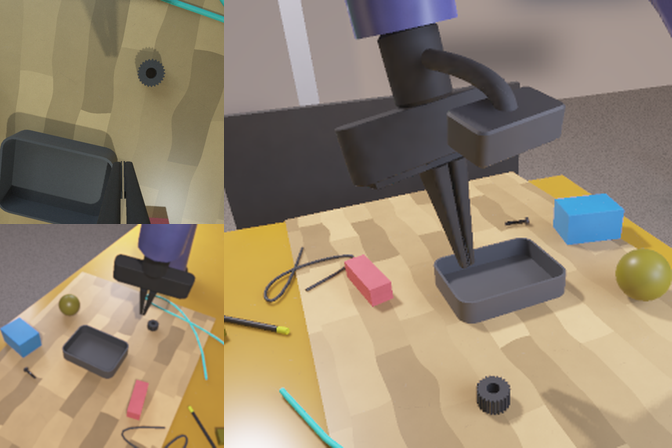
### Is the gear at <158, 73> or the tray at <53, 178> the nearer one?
the gear

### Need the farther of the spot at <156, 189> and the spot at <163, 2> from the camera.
the spot at <156, 189>

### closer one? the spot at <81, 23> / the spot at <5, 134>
the spot at <81, 23>

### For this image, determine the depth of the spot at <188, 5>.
approx. 19.3 cm

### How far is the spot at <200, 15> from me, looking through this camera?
approx. 19.8 cm

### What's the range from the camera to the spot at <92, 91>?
approx. 23.0 cm

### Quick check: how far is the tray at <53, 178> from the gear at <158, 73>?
approx. 18.5 cm

